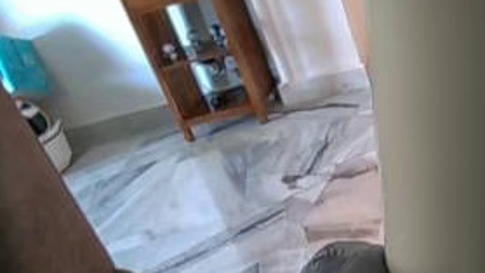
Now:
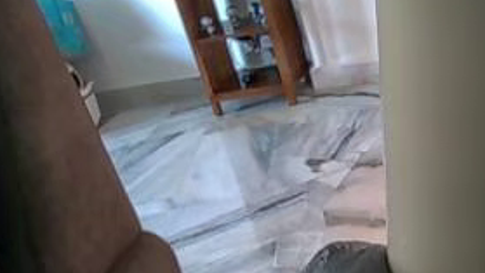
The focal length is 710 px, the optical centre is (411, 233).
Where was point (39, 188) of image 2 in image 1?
[3, 239]
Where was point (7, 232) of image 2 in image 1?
out of view
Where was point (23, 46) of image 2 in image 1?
out of view
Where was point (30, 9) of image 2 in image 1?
out of view
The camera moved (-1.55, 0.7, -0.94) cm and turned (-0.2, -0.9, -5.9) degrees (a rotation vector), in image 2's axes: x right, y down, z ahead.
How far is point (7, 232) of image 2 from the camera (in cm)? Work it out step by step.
Same point in image 1: out of view, so can't triangulate
Depth by eye ≈ 73.9 cm
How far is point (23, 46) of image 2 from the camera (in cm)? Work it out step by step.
Same point in image 1: out of view, so can't triangulate
Depth by eye ≈ 75.9 cm
